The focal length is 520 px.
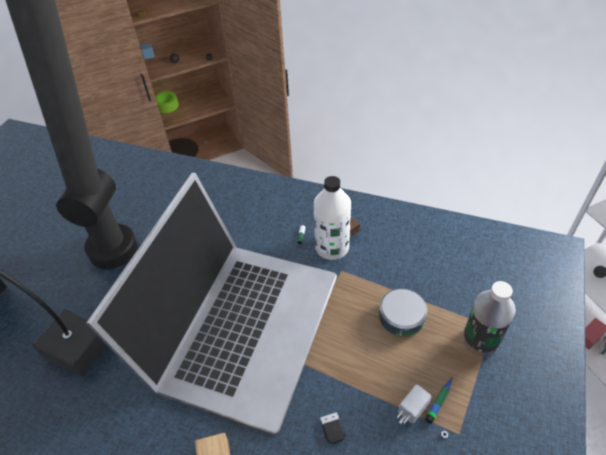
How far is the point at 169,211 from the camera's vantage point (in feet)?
2.92

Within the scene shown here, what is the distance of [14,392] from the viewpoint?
90.5 centimetres

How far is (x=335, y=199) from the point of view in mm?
960

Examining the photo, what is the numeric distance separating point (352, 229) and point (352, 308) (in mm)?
180

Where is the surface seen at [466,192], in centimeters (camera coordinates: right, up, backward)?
(77.5, 16.3, -247.6)

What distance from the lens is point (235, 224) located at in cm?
114.2

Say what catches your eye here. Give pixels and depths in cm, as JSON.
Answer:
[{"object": "bottle", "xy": [489, 320], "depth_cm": 83.3}, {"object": "laptop", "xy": [213, 316], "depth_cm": 97.5}, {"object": "charger", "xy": [413, 404], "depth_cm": 82.8}]

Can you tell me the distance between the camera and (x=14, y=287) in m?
1.05

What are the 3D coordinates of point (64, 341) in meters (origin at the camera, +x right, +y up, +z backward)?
(-0.416, -0.198, -0.911)

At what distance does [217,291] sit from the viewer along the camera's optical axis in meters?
1.01

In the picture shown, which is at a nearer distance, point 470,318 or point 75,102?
point 75,102

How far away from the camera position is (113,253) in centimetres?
105.5

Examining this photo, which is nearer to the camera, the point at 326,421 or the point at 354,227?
the point at 326,421

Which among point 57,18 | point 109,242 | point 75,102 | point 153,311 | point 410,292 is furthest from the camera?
point 109,242

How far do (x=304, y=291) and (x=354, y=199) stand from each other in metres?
0.28

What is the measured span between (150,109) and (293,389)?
1794mm

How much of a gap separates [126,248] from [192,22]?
168.5 cm

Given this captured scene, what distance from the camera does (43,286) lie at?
1052 mm
